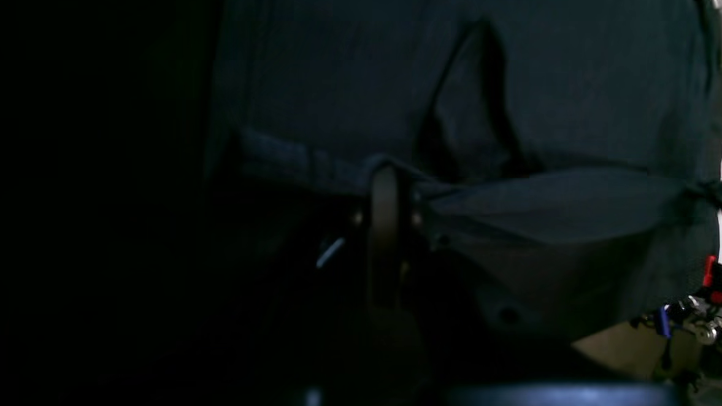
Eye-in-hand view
3D dist the point at column 162, row 58 to the point at column 365, row 12 = 3.9in
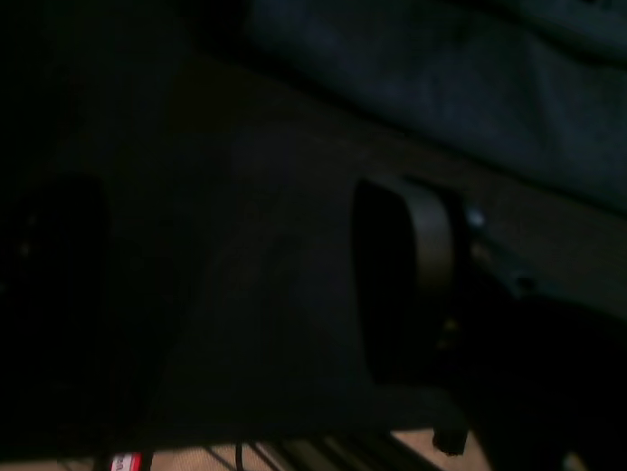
3D dist the point at column 109, row 34 to the point at column 90, row 147 = 1.2in
